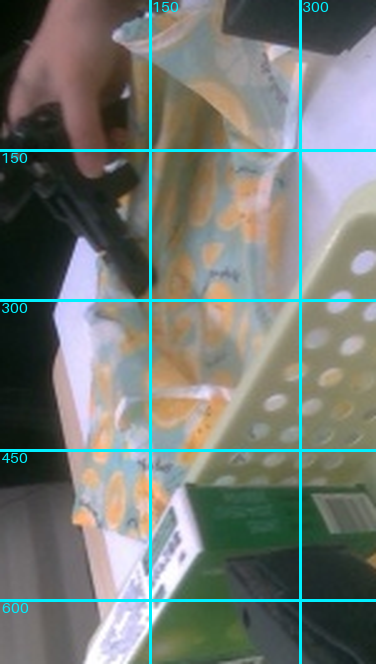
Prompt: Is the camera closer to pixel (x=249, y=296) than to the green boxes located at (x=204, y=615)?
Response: No.

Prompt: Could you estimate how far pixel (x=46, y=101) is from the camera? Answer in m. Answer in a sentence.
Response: That's 0.350 m.

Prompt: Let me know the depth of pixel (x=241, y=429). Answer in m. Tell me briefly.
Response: 0.199 m, roughly.

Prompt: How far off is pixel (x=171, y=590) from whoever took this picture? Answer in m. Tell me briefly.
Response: Depth: 0.193 m.

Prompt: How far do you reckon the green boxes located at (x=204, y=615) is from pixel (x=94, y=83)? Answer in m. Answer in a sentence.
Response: The distance is about 0.306 m.

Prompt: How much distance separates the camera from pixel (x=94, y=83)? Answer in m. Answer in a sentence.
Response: The camera is 0.347 m from pixel (x=94, y=83).

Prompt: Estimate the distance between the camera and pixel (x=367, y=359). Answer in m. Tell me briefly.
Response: Close to 0.193 m.

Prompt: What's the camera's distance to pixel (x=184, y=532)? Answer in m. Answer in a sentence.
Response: It's about 0.191 m away.

